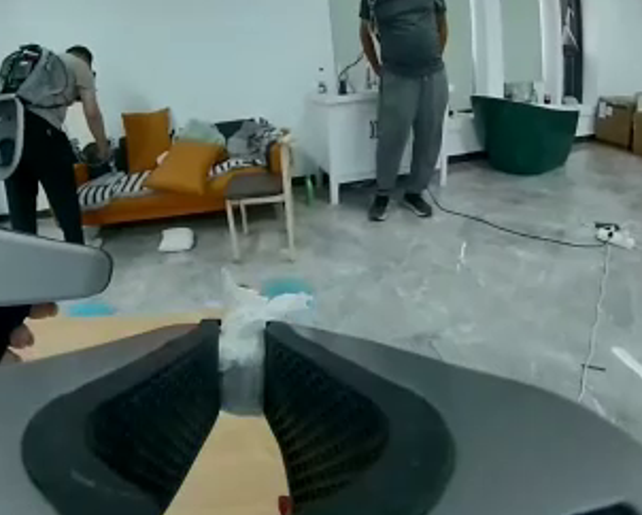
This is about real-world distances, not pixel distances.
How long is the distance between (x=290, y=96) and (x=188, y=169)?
107.8 cm

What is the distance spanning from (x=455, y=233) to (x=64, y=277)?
6.683 ft

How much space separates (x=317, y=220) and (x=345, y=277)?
657mm

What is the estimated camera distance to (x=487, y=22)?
245.3cm

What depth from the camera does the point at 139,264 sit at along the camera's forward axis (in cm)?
172.8

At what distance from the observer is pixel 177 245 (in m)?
1.85

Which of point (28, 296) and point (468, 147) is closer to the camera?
point (28, 296)

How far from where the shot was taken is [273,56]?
213.0 cm

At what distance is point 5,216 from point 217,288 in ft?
8.22

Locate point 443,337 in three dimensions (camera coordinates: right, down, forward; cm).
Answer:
(46.9, 31.3, 127.7)

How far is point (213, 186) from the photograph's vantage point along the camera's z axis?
1880mm

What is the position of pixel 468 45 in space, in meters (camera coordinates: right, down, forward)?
(1.557, -1.938, 2.666)

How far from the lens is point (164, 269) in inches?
66.79

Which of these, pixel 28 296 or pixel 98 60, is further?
pixel 98 60

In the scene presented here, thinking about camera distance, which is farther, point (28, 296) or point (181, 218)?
point (181, 218)

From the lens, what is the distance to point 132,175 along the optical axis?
1.94m

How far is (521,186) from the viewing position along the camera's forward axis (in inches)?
95.92
